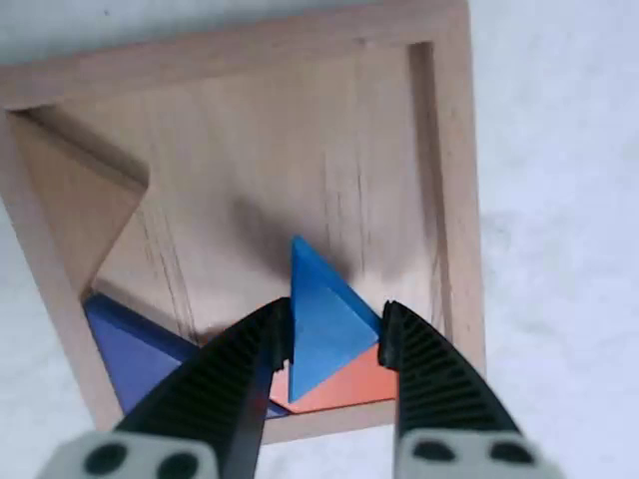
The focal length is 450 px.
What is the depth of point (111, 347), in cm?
12.8
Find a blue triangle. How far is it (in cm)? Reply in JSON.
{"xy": [335, 324], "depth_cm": 11.7}
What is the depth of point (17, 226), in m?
0.120
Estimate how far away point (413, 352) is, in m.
0.102
